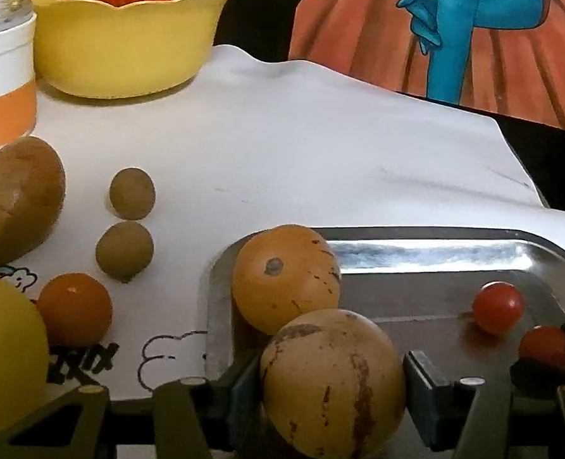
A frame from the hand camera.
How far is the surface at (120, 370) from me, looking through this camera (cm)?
17.9 cm

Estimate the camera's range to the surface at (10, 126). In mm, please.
306 mm

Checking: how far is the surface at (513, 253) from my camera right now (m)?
0.249 m

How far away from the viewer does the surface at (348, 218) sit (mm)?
285 mm

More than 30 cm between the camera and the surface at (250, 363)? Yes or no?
no

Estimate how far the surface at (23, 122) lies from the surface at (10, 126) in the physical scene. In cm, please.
1.4 cm

